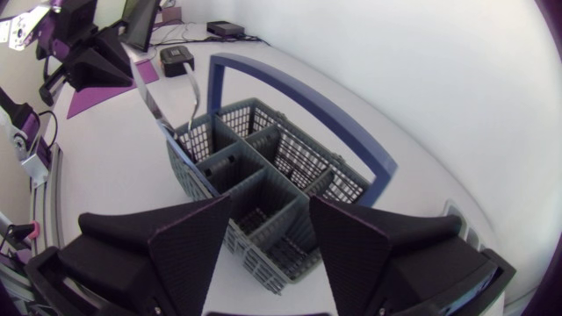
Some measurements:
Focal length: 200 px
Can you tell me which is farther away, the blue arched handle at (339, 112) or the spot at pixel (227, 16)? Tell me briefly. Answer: The spot at pixel (227, 16), it's more distant.
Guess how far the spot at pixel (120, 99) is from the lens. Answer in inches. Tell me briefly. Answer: Estimated at 17.5 inches.
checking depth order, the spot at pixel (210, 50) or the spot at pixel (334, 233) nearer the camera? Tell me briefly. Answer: Going with the spot at pixel (334, 233).
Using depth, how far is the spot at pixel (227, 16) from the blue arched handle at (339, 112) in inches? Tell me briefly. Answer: About 50.5 inches, straight-line.
